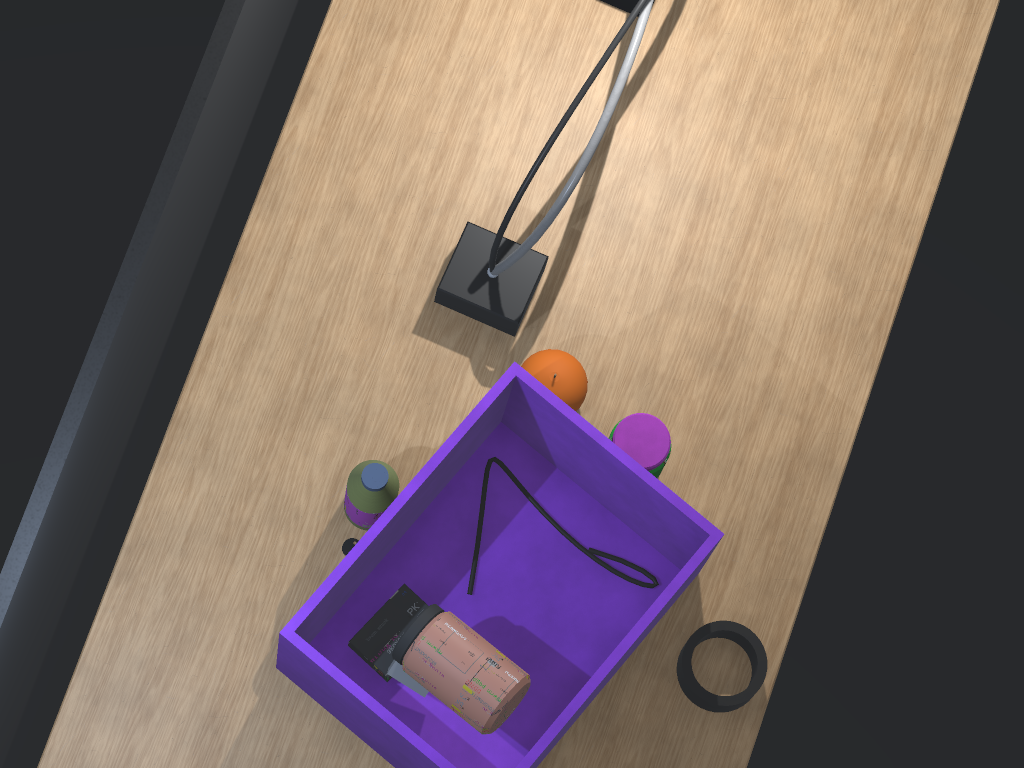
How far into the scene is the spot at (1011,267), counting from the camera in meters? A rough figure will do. Close to 5.2 metres.
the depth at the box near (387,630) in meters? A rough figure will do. Estimated at 4.2 metres.
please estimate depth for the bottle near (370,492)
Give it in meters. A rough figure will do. I'd estimate 4.1 metres.
